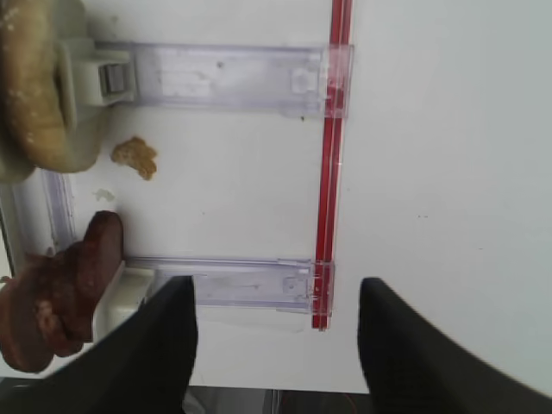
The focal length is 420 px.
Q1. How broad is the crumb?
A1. about 2.5 cm

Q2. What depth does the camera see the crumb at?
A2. about 24.6 cm

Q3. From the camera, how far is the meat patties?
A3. about 22.2 cm

